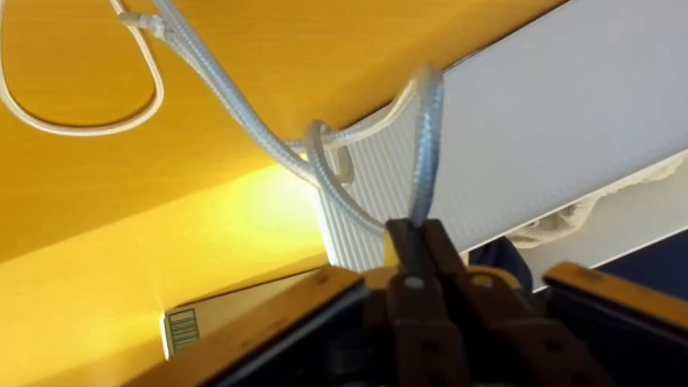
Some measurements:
**Question:** What's the depth of the surface at <128, 112> in this frame?
**Answer:** Seen from the camera, the surface at <128, 112> lies at a depth of 0.418 metres.

**Question:** What distance separates the surface at <652, 63> from the camera?
**Answer:** The estimated depth of the surface at <652, 63> from the camera is 0.440 metres.

**Question:** Depth to the surface at <279, 169>, please.
**Answer:** The depth of the surface at <279, 169> is 0.558 metres.

**Question:** The surface at <31, 152> vs the surface at <19, 69>, which is nearer the lens?
**Answer:** Of the surface at <19, 69> and the surface at <31, 152>, the one nearer the lens is the surface at <19, 69>.

**Question:** How far away does the surface at <237, 1> sit from the point where this was shot?
**Answer:** The surface at <237, 1> is at a depth of 0.363 metres.

**Question:** Depth estimate for the surface at <59, 99>, please.
**Answer:** The camera sees the surface at <59, 99> at a depth of 0.386 metres.

